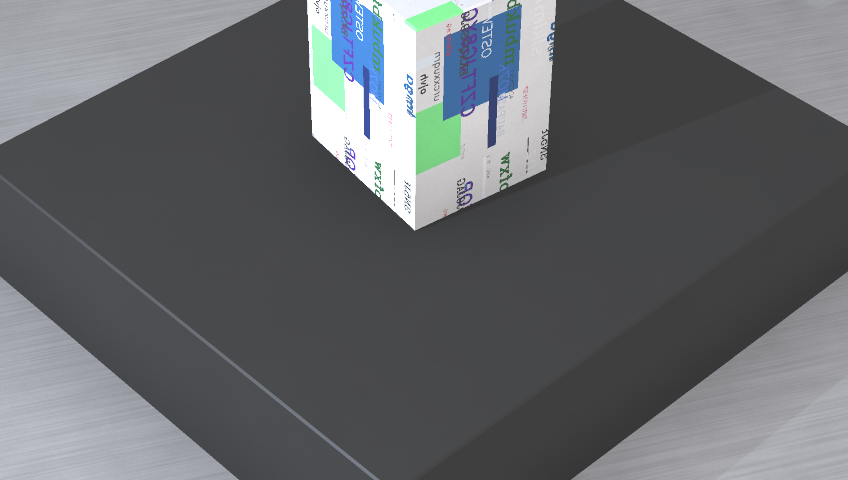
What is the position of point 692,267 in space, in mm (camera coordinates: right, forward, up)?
(95, 713, -10)

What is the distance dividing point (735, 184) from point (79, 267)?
9.59 inches

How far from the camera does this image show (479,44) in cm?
69.0

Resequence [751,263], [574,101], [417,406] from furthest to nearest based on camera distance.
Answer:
[574,101], [751,263], [417,406]

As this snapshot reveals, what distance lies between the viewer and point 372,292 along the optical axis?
0.702 m

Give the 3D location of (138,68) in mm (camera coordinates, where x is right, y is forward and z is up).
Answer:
(-128, 900, 77)

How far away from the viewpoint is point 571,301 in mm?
700

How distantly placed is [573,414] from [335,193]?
125 millimetres

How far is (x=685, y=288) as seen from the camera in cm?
70.6

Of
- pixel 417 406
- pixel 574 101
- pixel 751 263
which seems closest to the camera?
pixel 417 406

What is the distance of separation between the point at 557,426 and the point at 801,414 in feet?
0.354

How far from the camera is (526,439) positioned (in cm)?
67.7

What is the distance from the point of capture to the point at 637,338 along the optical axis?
699mm

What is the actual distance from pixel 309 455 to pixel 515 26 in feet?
0.538

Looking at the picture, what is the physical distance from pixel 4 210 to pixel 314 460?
0.581 ft

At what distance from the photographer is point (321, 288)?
2.308 feet

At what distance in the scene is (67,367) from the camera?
29.85 inches

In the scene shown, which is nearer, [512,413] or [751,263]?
[512,413]

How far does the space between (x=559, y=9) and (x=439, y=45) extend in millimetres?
164

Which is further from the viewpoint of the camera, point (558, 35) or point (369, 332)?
point (558, 35)

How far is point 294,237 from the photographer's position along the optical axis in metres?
0.724

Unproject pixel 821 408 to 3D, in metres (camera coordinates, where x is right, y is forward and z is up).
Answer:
(0.147, 0.745, -0.062)
